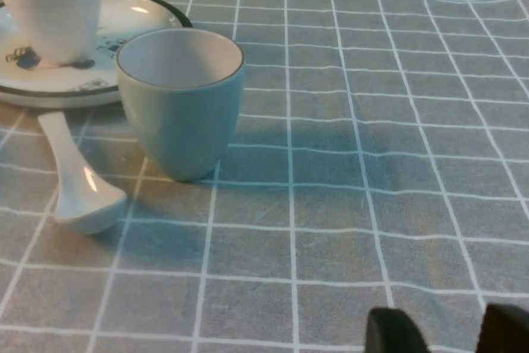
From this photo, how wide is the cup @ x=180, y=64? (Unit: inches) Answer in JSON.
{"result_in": 2.7}
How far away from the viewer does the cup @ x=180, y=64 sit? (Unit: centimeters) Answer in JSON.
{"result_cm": 33.9}
